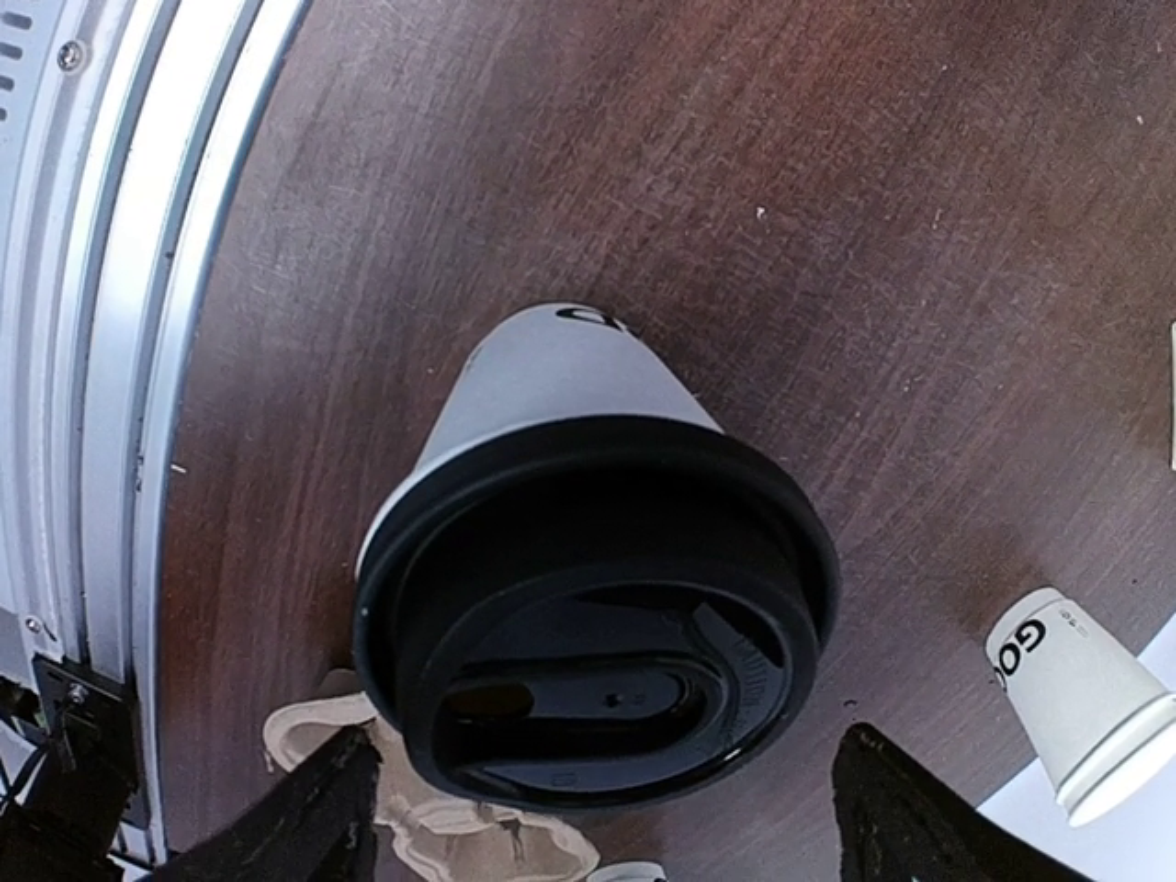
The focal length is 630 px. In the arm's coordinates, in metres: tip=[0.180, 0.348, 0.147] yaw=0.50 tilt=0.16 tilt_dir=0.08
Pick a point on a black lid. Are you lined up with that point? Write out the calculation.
Black lid: at (594, 616)
Where the gripper would land: (601, 741)
Gap right in the image ≈ 0.000 m
Gap up in the image ≈ 0.029 m
Image right, in the arm's axes = (cos(yaw), sin(yaw)) = (cos(0.50), sin(0.50)) = (0.878, 0.479)
Image up, in the arm's axes = (-sin(yaw), cos(yaw)) = (-0.479, 0.878)
Move = gap right × image right + gap up × image up = 0.000 × (0.878, 0.479) + 0.029 × (-0.479, 0.878) = (-0.014, 0.025) m
New position = tip + move = (0.180, 0.348) + (-0.014, 0.025) = (0.166, 0.373) m
Distance to move = √((-0.014)² + 0.025²) = 0.029 m
Lined up (within 0.02 m)? 0.029 ≥ 0.02, so no
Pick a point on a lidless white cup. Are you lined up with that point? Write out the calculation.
Lidless white cup: at (1096, 715)
Where the gripper would land: (601, 741)
Gap right in the image ≈ 0.254 m
Gap up in the image ≈ -0.142 m, ignoring height (the point only appears above the landing spot because of the viewpoint)
Image right, in the arm's axes = (cos(yaw), sin(yaw)) = (cos(0.50), sin(0.50)) = (0.878, 0.479)
Image up, in the arm's axes = (-sin(yaw), cos(yaw)) = (-0.479, 0.878)
Move = gap right × image right + gap up × image up = 0.254 × (0.878, 0.479) + (-0.142) × (-0.479, 0.878) = (0.291, -0.003) m
New position = tip + move = (0.180, 0.348) + (0.291, -0.003) = (0.471, 0.345) m
Distance to move = √(0.291² + (-0.003)²) = 0.291 m
Lined up (within 0.02 m)? 0.291 ≥ 0.02, so no
